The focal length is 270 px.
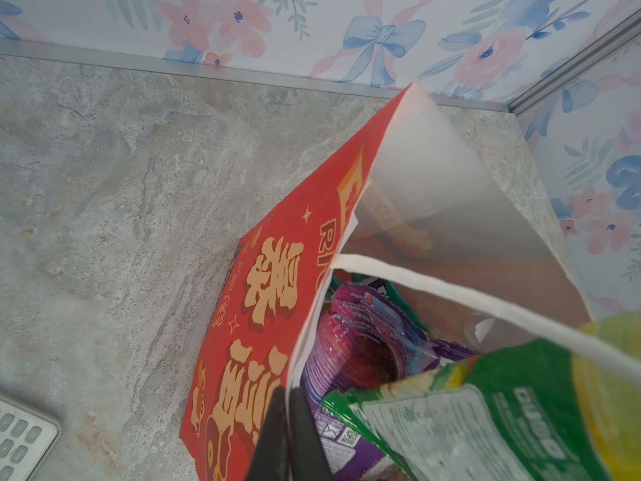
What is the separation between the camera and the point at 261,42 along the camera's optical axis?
1.316 ft

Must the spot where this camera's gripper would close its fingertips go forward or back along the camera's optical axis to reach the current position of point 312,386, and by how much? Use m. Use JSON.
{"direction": "forward", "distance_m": 0.047}

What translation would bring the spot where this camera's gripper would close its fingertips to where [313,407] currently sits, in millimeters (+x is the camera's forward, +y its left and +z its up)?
(48, -7, -29)

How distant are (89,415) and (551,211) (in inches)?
35.46

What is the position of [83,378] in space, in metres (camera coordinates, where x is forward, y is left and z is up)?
(0.229, 0.225, -0.122)

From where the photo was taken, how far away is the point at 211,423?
13.7 centimetres

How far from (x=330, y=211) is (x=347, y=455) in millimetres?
136

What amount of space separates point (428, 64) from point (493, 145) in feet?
0.783

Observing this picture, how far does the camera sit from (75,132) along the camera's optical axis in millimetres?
282

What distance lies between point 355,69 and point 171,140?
353mm

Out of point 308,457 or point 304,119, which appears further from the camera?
point 304,119

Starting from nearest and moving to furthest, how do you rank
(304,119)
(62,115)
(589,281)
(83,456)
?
(83,456), (62,115), (304,119), (589,281)

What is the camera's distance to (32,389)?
211 mm

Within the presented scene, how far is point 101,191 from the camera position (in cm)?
27.8

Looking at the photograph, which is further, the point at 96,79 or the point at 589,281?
the point at 589,281

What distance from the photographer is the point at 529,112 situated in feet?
2.522

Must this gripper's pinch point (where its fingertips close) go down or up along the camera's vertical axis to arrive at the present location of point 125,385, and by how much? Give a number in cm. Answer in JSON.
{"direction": "down", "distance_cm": 8.0}

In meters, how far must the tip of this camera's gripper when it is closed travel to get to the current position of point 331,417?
0.062

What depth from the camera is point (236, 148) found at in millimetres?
366

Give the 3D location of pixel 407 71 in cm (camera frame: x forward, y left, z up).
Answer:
(55.5, -16.6, 30.8)

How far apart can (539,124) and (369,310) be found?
861mm

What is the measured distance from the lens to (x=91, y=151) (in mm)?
283

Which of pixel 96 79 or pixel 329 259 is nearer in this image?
pixel 329 259

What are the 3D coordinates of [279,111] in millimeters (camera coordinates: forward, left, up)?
(416, 66, 186)

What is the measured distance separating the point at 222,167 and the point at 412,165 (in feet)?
0.949

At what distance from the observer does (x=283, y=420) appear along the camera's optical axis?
7.5cm

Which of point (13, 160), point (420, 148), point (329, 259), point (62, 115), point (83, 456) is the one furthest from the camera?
point (62, 115)
